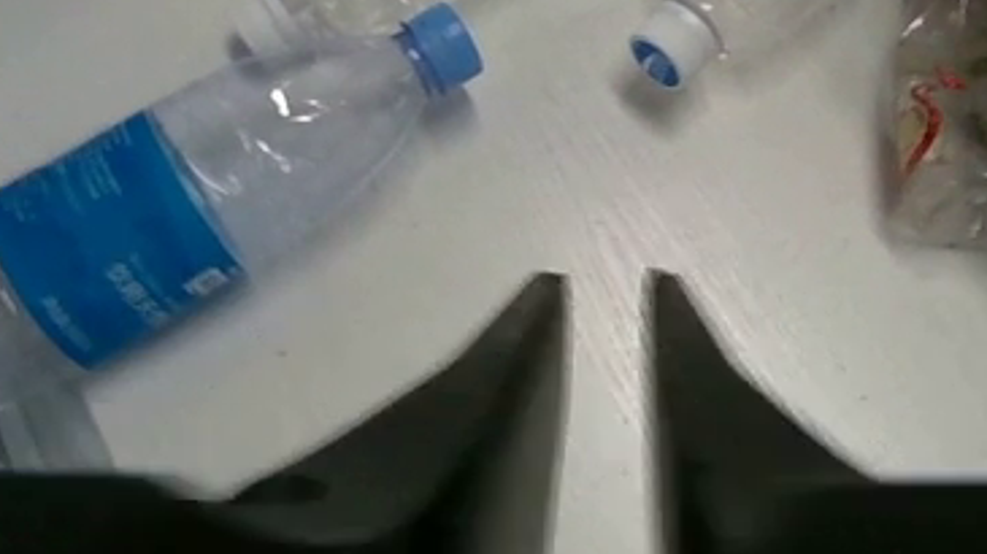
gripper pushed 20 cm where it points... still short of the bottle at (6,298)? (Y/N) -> N
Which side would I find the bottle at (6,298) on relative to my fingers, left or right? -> Left.
